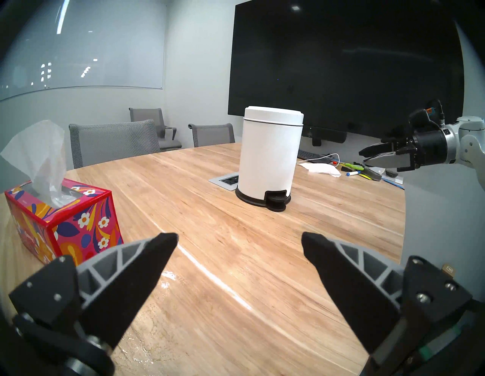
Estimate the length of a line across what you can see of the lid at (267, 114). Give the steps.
True size ≈ 15.3 cm
Endpoints: (244, 112), (303, 119)
Size in the image = sqrt((303 - 244)^2 + (119 - 112)^2) = 59 px
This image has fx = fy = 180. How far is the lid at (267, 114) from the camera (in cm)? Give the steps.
Depth = focal length * true size / size in the image = 180 * 15.3 / 59 = 46.7 cm
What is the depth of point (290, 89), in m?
1.235
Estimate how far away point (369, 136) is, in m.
1.096
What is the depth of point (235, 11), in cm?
131.7
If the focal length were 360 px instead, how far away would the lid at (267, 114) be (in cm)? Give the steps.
Depth = focal length * true size / size in the image = 360 * 15.3 / 59 = 93.4 cm
